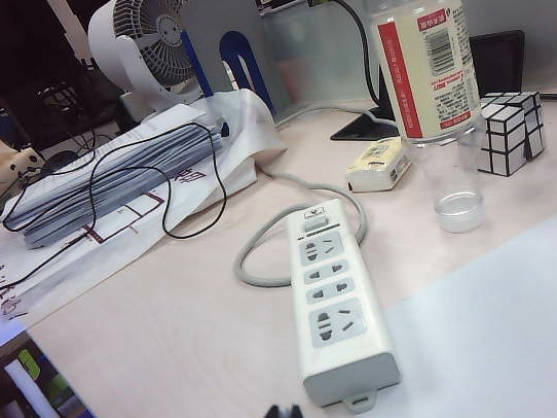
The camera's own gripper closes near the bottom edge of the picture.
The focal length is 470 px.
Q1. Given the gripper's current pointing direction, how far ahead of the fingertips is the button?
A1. approximately 28.6 cm

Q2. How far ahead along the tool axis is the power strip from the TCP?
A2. approximately 18.0 cm

